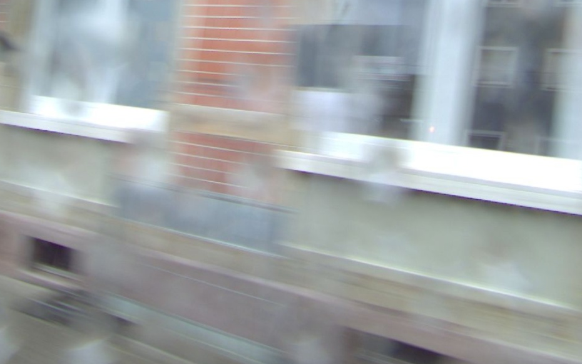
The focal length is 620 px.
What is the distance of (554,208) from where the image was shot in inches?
133

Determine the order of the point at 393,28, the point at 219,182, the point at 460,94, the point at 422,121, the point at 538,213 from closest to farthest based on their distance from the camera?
the point at 538,213 → the point at 460,94 → the point at 219,182 → the point at 422,121 → the point at 393,28

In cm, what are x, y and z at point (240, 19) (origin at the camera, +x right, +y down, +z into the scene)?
(-35, -106, 411)

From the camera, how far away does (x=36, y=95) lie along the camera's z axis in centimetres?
519

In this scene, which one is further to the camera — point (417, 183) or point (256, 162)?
point (256, 162)

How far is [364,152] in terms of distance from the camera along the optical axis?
401 cm

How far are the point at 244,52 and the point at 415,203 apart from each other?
1.44m

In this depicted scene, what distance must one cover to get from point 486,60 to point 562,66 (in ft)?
2.76

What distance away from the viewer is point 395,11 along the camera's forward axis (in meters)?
6.97

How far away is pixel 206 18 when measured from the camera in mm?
4190

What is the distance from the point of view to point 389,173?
3.70 metres

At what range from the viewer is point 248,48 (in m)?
4.11

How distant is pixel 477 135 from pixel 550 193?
195 inches

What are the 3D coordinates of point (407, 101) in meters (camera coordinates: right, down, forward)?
(0.84, -0.58, 4.68)

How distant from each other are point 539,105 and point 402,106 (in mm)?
1144

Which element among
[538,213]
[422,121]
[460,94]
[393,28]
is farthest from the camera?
[393,28]

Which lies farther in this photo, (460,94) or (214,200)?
(460,94)

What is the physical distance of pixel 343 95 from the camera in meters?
3.32

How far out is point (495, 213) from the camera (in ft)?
11.7

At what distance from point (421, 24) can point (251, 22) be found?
4.96m

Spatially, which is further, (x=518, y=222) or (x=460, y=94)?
(x=460, y=94)

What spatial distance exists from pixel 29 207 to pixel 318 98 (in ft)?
9.10

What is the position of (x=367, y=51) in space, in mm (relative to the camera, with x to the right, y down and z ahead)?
(836, -1435, 7089)
